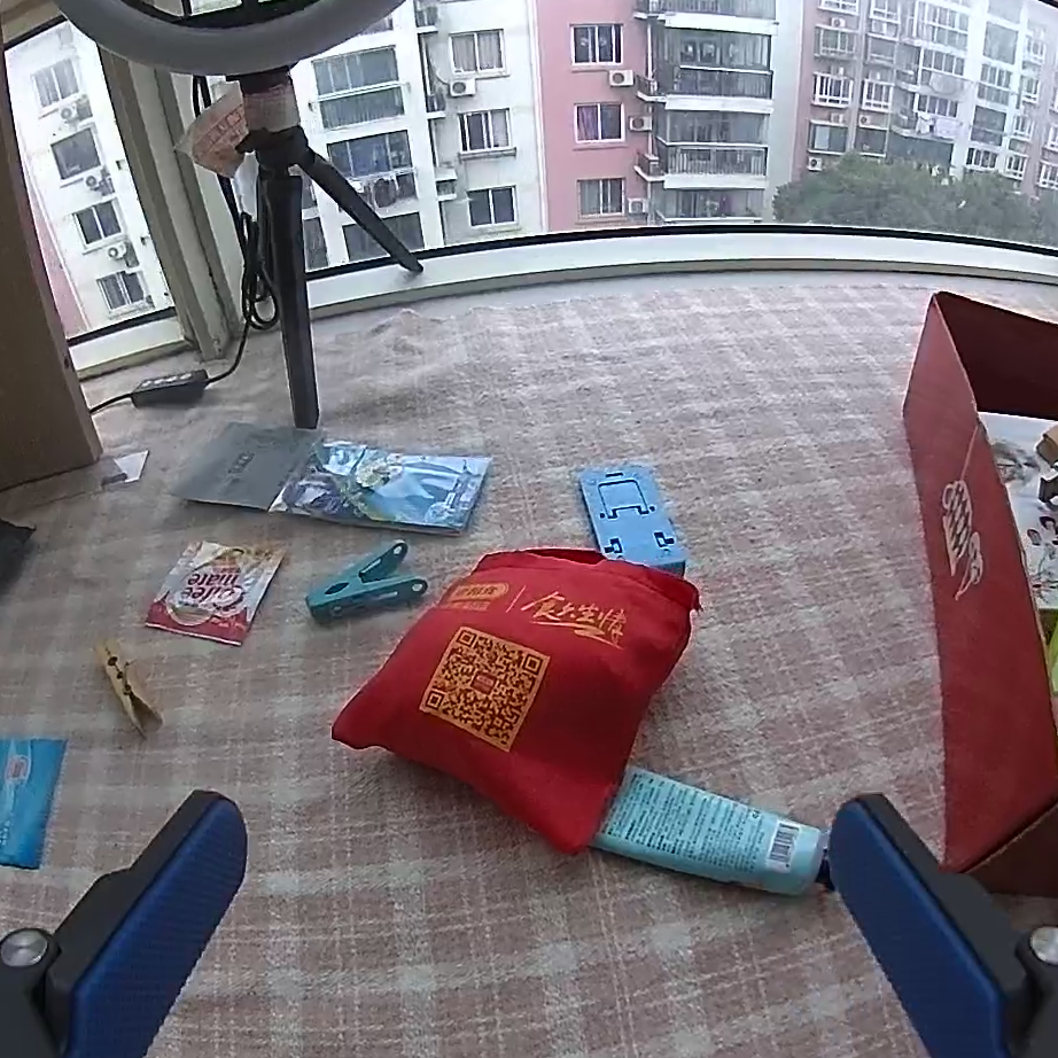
- From the viewpoint of the camera, is the red box at (1027, 829) to the right or left of the red cloth bag at (523, 684)?
A: right
B: left
- A: right
- Estimate the width of the red cloth bag at (523, 684): is it below 4 centimeters?
A: Yes
B: No
- B: No
